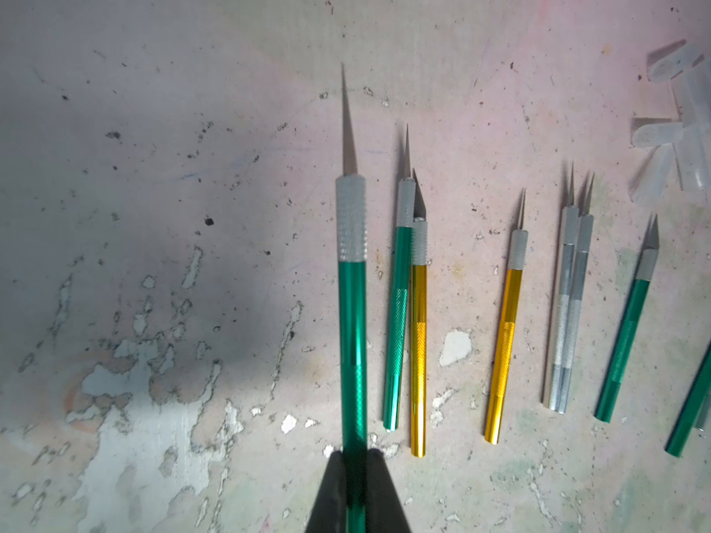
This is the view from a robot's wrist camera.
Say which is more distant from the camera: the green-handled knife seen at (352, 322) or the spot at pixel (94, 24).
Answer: spot at pixel (94, 24)
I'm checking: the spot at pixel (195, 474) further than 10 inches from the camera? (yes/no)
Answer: no
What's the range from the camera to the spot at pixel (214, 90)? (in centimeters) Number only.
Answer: 11.7
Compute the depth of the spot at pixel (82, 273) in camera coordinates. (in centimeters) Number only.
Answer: 10.7
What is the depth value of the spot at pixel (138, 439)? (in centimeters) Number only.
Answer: 11.5
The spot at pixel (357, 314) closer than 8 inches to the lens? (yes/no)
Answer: yes
